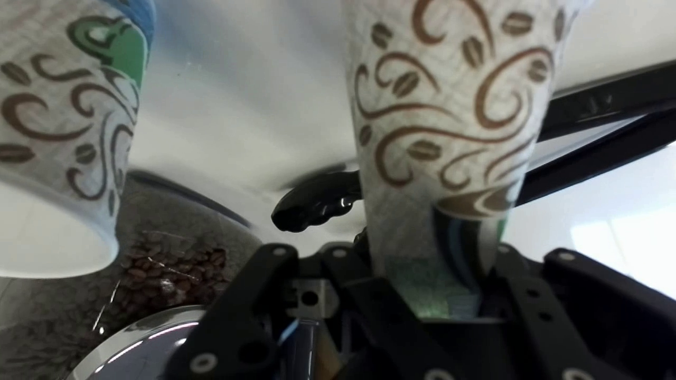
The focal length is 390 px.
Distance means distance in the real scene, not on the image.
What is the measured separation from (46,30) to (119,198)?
0.055m

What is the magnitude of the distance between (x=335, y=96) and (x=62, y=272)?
0.499 feet

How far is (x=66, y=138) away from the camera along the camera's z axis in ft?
0.356

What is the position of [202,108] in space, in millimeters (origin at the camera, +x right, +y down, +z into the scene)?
(-82, -49, 231)

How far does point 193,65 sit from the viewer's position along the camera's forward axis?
204 mm

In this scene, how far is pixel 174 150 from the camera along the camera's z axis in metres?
0.267

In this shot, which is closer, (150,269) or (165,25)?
(165,25)

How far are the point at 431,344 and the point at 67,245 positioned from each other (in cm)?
11.8

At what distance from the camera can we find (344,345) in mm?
111

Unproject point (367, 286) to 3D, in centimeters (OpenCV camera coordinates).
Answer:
(0.7, 2.5, 9.9)

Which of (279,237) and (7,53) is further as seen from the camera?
(279,237)

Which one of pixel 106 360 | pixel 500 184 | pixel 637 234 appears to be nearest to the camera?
pixel 500 184

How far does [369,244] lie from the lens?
12.4 cm

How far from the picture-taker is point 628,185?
0.980ft

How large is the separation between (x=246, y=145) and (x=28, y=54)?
15.4 cm

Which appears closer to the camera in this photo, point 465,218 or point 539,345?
point 539,345

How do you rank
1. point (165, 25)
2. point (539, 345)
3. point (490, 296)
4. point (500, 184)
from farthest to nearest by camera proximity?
1. point (165, 25)
2. point (490, 296)
3. point (500, 184)
4. point (539, 345)

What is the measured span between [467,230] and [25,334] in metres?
0.268

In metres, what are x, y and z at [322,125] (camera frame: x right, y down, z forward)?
(-0.011, -0.041, 0.243)

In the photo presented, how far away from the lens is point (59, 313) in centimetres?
22.9

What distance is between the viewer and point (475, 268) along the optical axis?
0.379ft

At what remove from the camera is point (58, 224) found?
4.41 inches

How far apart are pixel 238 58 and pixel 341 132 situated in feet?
0.259
